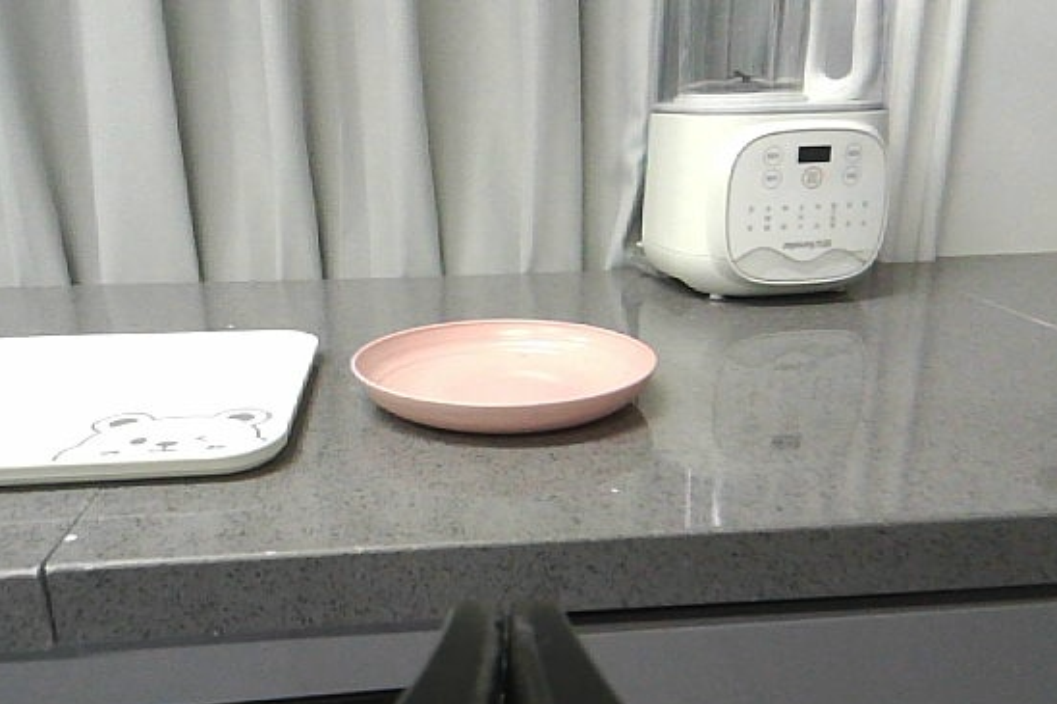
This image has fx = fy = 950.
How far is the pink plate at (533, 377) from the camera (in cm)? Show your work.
Physical size ≈ 18.8 cm
Edge pixels: (357, 377), (647, 377)
Size in pixels = 647 - 357 = 290 px
Depth = focal length * physical size / size in pixels = 950 * 18.8 / 290 = 61.6 cm
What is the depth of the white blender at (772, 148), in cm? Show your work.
Physical size ≈ 21.1 cm
Edge pixels: (649, 148), (884, 148)
Size in pixels = 884 - 649 = 235 px
Depth = focal length * physical size / size in pixels = 950 * 21.1 / 235 = 85.3 cm
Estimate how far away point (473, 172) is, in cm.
101.7
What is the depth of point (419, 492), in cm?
49.2
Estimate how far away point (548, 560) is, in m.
0.445
